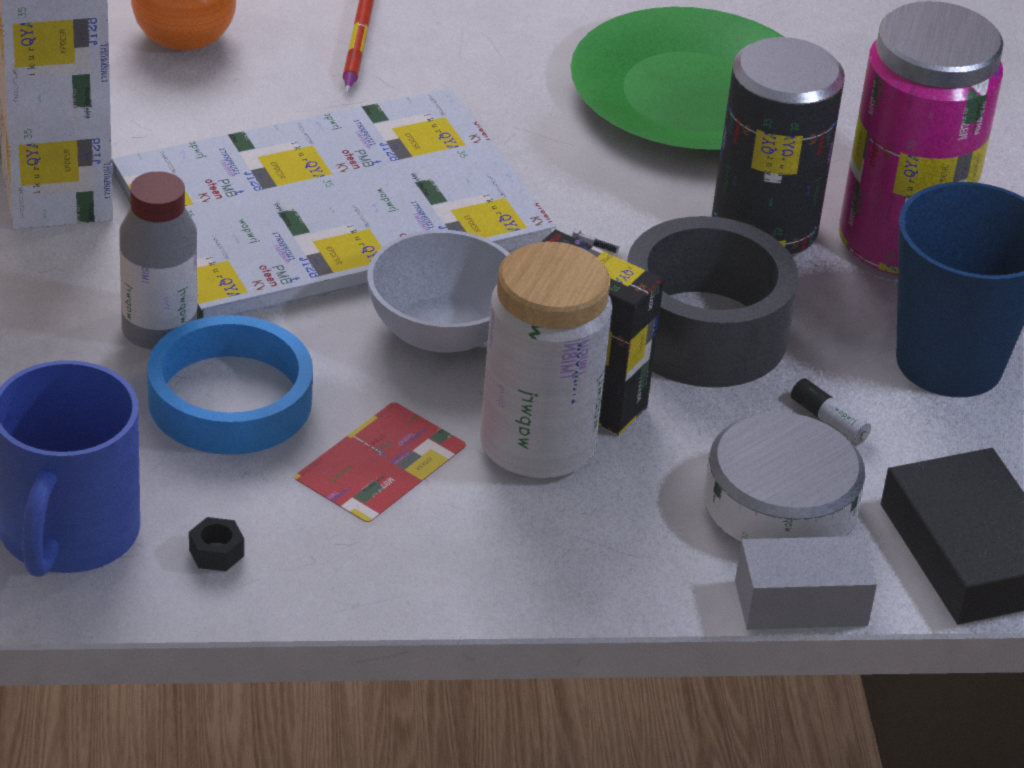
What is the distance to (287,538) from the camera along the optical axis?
1.56m

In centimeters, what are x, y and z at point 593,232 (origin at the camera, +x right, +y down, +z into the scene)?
(5.0, -9.2, 178.2)

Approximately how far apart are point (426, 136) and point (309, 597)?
0.40 metres

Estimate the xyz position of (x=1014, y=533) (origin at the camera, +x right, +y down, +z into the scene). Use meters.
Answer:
(0.268, 0.080, 1.559)

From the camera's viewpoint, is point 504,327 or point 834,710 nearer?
point 504,327

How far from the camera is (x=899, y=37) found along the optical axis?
1.69 metres

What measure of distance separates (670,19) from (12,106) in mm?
476

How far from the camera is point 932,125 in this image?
1690 millimetres

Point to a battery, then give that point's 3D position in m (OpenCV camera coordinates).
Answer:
(830, 411), at (0.180, 0.015, 1.650)

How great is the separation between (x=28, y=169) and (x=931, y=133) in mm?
527

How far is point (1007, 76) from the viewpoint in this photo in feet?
6.37

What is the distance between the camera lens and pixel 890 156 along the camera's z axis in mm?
1713

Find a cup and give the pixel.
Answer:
[954,307]

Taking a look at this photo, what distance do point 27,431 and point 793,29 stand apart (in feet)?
2.19

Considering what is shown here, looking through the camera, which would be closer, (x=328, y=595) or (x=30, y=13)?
(x=328, y=595)

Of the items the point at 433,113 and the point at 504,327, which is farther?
the point at 433,113

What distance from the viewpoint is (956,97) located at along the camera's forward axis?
1.68 m

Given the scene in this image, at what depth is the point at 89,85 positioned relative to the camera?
1.69m

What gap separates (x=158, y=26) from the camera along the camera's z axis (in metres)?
1.87
